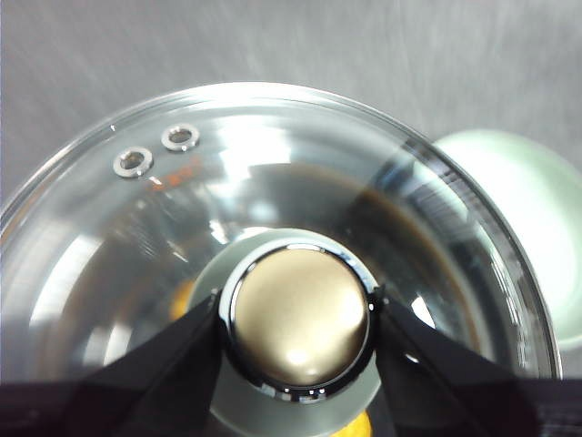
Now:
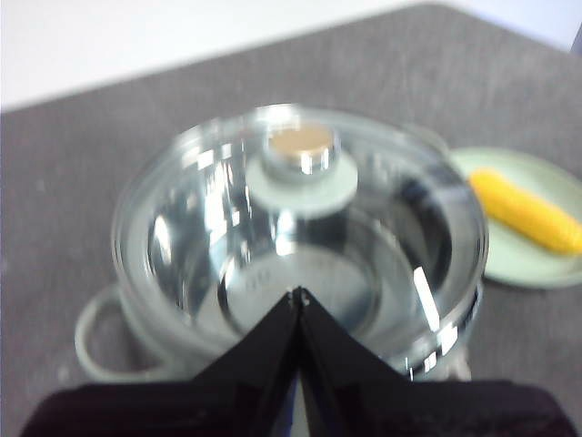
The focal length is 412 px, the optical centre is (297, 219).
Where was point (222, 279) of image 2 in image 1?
hidden
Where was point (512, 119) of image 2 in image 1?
[522, 75]
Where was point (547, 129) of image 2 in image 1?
[560, 93]
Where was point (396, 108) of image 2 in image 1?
[386, 45]
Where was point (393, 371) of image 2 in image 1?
on the gripper
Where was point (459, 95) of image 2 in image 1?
[463, 29]
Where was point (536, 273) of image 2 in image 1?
hidden
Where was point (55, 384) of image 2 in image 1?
out of view
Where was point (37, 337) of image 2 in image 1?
out of view
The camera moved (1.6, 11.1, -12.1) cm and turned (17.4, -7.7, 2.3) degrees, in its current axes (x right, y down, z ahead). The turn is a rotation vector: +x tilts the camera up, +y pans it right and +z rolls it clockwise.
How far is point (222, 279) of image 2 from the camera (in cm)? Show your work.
In image 1: hidden, so can't triangulate
Estimated depth ≈ 36.7 cm
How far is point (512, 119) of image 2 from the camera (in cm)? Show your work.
In image 1: (522, 75)
Lens distortion: small
With the camera's turn undone = (522, 75) rotated by (-17.4, 7.7, -2.3) degrees = (579, 189)
Shift in y = 189 − 119 = 70 px
Pixels from centre = 189 − 219 = -30 px
Depth = (focal length × move down − pixels from centre × move ahead) ÷ shift = (412 × 11.1 − (-30) × (-12.1)) ÷ 70 = (4573.2 − 363) ÷ 70 = 4210.2 ÷ 70 = 60.1 cm
